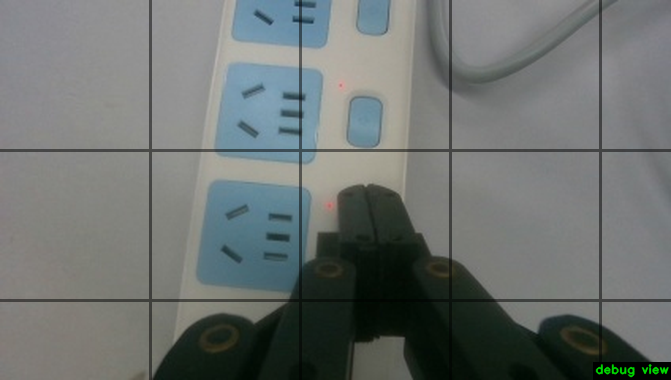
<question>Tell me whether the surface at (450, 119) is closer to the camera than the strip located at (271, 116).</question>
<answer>no</answer>
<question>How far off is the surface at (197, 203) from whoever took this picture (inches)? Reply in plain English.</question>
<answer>The distance from the camera to the surface at (197, 203) is 4.5 in.</answer>
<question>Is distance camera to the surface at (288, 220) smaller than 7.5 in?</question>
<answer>yes</answer>
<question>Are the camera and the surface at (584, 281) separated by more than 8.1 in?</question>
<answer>no</answer>
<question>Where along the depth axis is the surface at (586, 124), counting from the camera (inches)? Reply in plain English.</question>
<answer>The distance between the lens and the surface at (586, 124) is 5.9 in.</answer>
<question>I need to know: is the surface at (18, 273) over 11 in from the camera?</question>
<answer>no</answer>
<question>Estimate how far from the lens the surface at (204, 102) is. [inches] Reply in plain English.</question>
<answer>Relative to the camera, the surface at (204, 102) sits at a depth of 5.9 in.</answer>
